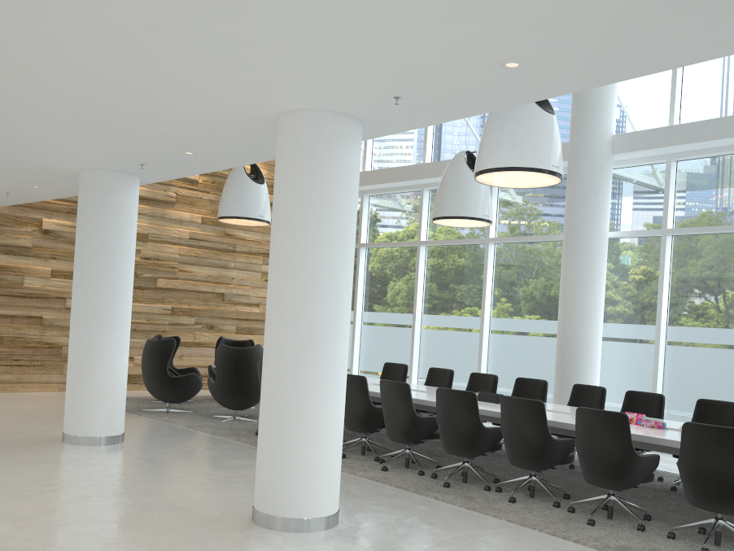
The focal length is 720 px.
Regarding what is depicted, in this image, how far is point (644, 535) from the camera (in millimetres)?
5636

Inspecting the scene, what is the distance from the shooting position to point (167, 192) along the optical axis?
14157 mm

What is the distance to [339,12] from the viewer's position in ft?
12.1

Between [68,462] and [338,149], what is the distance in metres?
4.23

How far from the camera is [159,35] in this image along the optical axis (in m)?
4.15

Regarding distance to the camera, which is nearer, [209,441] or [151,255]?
[209,441]

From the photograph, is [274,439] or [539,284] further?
[539,284]

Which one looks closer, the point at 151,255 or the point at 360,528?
the point at 360,528

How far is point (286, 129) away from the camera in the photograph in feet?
17.9

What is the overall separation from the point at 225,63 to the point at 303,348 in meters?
2.01

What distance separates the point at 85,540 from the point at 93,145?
152 inches

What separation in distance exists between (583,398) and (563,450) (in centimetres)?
252

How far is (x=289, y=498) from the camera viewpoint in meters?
5.19

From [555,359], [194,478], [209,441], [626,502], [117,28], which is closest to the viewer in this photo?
[117,28]

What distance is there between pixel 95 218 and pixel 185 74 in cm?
386

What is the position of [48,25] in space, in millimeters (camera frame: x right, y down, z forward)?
(-1770, -1383, 4115)

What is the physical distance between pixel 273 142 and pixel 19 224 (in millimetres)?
7815

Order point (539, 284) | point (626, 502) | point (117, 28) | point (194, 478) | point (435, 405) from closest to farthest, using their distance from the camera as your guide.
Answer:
point (117, 28)
point (626, 502)
point (194, 478)
point (435, 405)
point (539, 284)

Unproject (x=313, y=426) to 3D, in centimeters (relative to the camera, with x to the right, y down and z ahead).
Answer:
(-39, 111, 524)

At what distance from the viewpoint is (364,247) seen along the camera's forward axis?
14903 mm

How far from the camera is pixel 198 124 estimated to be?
6.02 meters

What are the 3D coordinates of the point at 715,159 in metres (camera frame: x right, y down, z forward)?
(4.90, -1.63, 10.26)

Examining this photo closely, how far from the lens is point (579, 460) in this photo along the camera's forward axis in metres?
6.11
